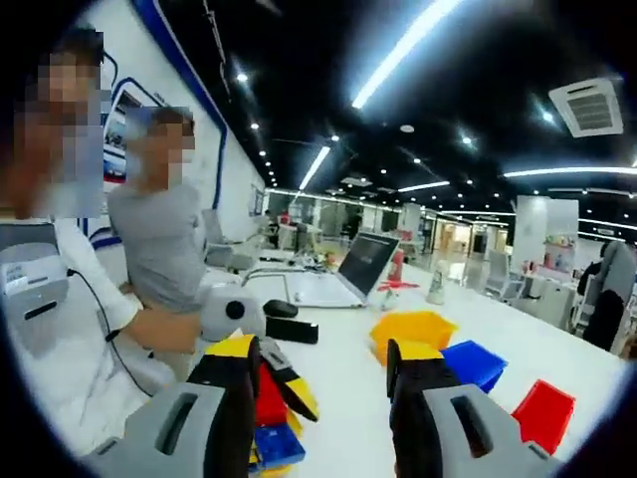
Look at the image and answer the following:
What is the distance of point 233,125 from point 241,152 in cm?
94.7

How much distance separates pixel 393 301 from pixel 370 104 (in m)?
2.801

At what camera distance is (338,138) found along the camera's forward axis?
3766 mm

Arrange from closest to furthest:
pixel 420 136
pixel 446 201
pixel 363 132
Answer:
pixel 420 136 < pixel 363 132 < pixel 446 201

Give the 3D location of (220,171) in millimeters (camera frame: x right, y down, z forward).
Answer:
(-1779, -1200, 3224)

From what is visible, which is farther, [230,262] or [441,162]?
[441,162]

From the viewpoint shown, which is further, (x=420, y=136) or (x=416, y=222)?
(x=416, y=222)

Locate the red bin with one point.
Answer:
[542, 413]

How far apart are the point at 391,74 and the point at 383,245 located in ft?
7.242

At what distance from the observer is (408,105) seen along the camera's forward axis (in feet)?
7.313

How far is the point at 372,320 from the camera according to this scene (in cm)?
57.4

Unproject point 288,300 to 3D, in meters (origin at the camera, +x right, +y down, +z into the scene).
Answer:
(-0.109, 0.189, 0.644)

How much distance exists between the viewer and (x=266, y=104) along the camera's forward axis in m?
2.734

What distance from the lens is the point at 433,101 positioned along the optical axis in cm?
196.0

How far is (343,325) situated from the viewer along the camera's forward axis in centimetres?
52.9

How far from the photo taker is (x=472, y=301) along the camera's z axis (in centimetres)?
77.1

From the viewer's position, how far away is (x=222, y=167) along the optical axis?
3.294 m

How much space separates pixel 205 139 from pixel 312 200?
3.555 m
